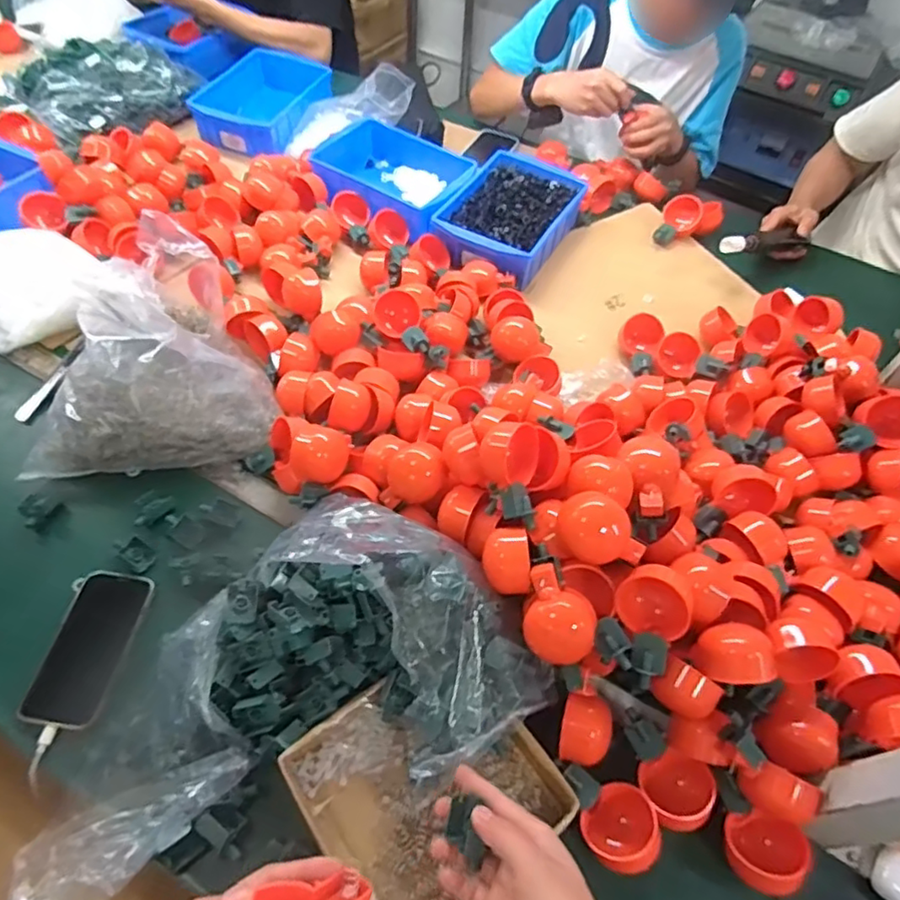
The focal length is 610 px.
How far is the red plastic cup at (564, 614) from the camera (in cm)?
54.6
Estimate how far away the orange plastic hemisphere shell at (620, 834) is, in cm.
52.2
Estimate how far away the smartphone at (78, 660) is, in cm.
60.4
